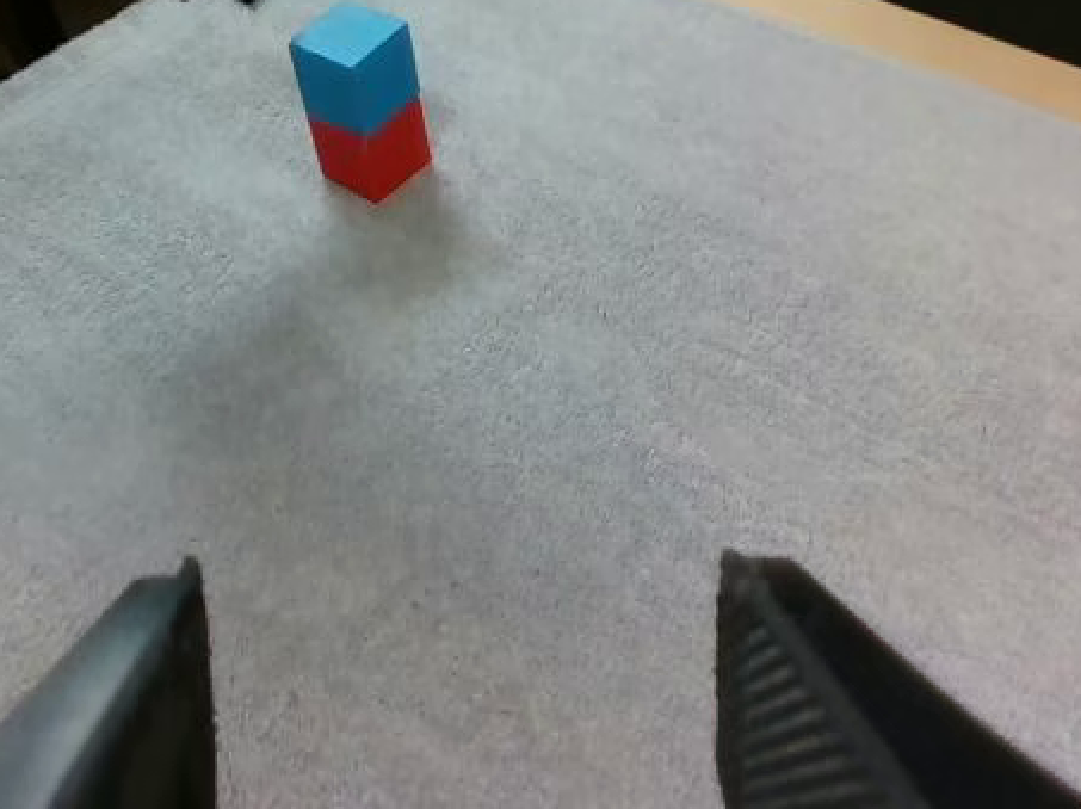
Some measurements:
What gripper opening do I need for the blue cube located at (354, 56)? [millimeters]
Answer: 51 mm
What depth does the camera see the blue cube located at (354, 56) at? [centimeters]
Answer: Close to 62.7 cm.
